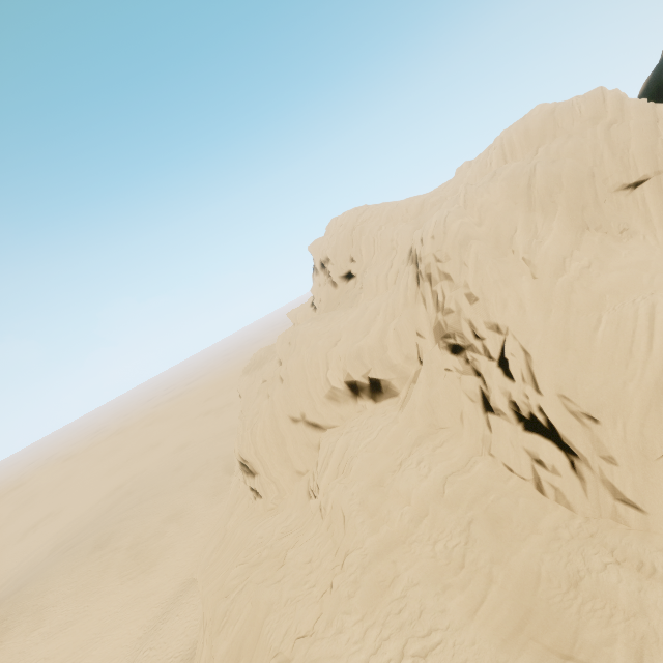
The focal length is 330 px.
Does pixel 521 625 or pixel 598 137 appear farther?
pixel 598 137

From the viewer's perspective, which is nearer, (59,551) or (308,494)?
(308,494)

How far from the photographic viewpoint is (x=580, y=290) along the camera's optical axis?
51.0 feet

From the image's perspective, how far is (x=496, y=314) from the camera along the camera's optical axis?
1582 cm

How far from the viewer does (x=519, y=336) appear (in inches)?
594

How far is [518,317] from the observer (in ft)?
51.7

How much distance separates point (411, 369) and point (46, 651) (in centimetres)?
4190

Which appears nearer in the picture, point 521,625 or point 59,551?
point 521,625

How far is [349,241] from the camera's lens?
30594 millimetres

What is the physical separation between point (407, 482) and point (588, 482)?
22.4 feet

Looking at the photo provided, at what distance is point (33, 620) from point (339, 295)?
45.9 m

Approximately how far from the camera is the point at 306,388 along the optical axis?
2134cm

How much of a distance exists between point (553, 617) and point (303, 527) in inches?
475

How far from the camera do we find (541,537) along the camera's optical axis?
39.9ft

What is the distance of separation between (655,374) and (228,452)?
66.9 metres

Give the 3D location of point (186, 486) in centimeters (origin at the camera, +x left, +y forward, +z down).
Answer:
(2488, 5706, 2666)

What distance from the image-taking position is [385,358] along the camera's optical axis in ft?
65.3

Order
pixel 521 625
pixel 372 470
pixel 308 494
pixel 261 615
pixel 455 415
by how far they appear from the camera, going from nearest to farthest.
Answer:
pixel 521 625
pixel 261 615
pixel 372 470
pixel 455 415
pixel 308 494

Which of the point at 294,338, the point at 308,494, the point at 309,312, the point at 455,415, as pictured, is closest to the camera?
the point at 455,415

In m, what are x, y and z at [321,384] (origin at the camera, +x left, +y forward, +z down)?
(0.62, 20.77, 3.34)

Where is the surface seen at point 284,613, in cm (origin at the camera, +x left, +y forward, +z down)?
(182, 1280, 1090)

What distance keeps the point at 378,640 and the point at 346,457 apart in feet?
28.1

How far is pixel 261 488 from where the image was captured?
2464 centimetres
